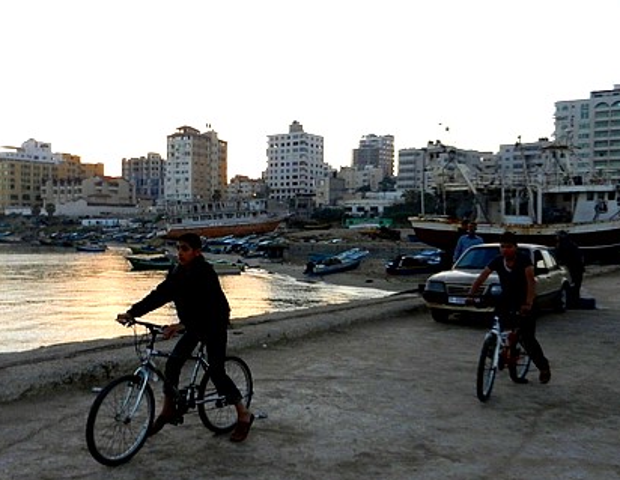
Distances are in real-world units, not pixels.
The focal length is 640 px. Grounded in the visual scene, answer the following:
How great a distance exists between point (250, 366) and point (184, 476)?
3.50 meters

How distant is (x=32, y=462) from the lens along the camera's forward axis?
14.7 ft

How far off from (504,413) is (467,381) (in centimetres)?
123

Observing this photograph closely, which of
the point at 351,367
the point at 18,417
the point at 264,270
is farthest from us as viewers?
the point at 264,270

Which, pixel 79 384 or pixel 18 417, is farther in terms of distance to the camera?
pixel 79 384

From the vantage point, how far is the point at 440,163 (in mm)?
50866

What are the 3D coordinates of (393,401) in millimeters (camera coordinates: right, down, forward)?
(857, 1658, 6568)

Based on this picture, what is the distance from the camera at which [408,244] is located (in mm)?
63624

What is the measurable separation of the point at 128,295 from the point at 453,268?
1101 inches

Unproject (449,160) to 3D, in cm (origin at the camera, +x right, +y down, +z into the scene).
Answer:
(991, -566, 4628)

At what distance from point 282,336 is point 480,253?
5.05 meters

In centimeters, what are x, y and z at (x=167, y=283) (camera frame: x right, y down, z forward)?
(-110, 34, 493)

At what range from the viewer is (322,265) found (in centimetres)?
4777

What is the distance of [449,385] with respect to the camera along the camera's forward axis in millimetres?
7245

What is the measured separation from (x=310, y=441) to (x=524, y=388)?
3.11m

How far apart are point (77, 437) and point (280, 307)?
1020 inches

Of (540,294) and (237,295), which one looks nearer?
(540,294)

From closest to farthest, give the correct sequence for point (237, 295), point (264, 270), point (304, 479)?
point (304, 479), point (237, 295), point (264, 270)

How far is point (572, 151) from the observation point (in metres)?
43.9

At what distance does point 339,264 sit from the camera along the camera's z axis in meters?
48.3

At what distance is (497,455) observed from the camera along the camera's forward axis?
5058 millimetres

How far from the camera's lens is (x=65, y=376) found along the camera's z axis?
21.2 feet

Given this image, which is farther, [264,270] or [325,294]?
[264,270]
